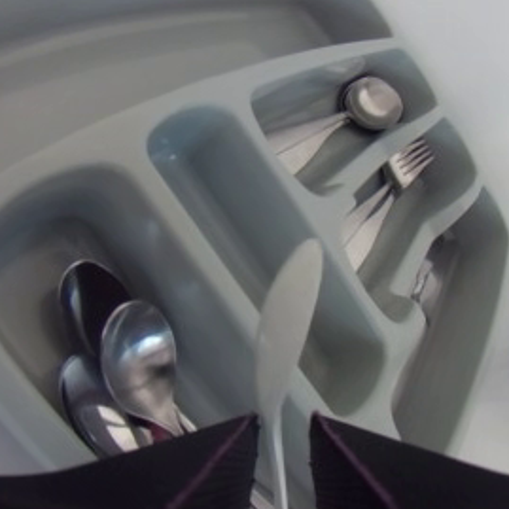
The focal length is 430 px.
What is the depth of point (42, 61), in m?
0.136
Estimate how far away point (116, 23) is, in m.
0.165
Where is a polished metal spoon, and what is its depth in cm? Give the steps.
Pixel: (137, 339)
Opposite edges: (133, 301), (143, 418)
Apparent span = √((143 − 133)² + (418 − 301)²) = 117 px
Real span ≈ 3.6 cm
Distance from the camera = focal length × real span / apparent span = 430 × 3.6 / 117 = 13.2 cm
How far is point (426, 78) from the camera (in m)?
0.297
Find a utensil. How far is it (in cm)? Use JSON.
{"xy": [288, 311], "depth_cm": 10.6}
